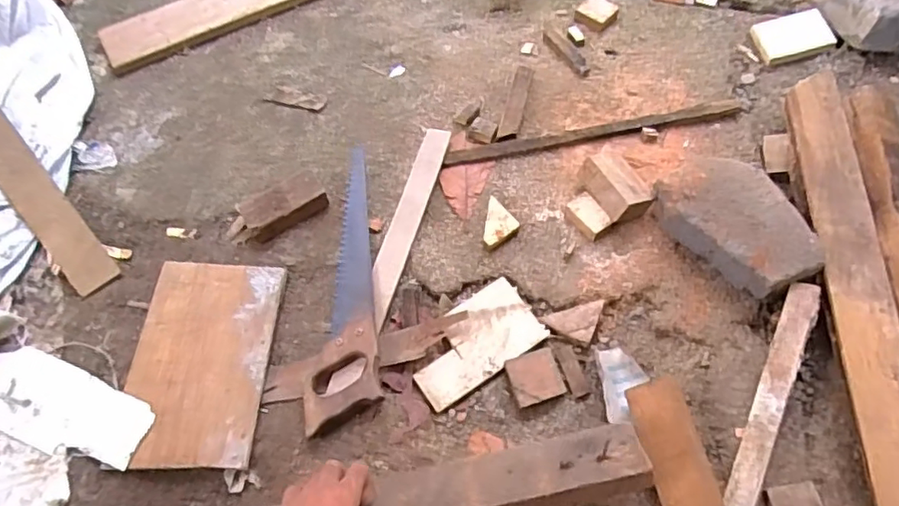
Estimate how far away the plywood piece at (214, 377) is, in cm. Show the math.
Edges: (219, 264), (178, 469)
Actual size ≈ 26.7 cm
Size in the image = √((219 − 178)² + (469 − 264)²) = 209 px
Focal length ≈ 610 px
Depth = focal length × actual size / size in the image = 610 × 26.7 / 209 = 77.9 cm
